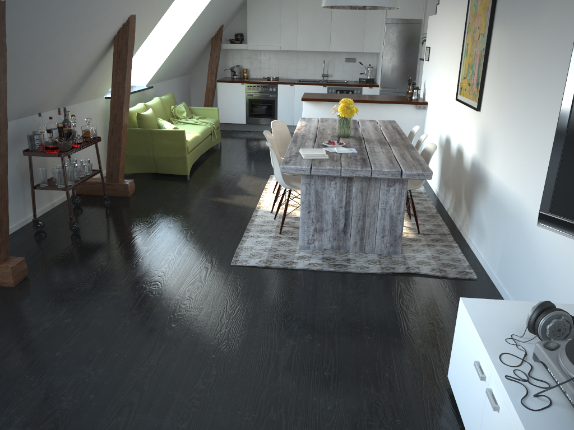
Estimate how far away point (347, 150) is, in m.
4.249
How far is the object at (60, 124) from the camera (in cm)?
471.9
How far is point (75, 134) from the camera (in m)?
4.423
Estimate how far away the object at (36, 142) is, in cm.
425.5
